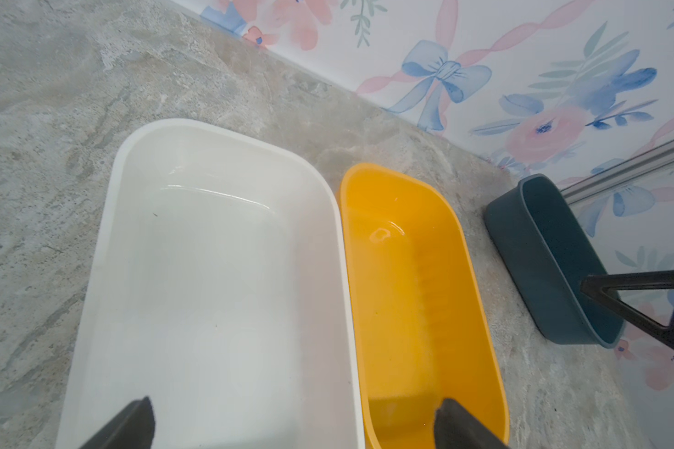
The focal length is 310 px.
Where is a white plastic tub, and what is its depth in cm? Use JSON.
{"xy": [216, 322], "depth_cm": 23.9}
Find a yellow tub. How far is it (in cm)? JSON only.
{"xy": [424, 347], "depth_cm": 33.2}
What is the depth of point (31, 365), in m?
0.18
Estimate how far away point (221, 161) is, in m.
0.25
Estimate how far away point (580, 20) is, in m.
0.40
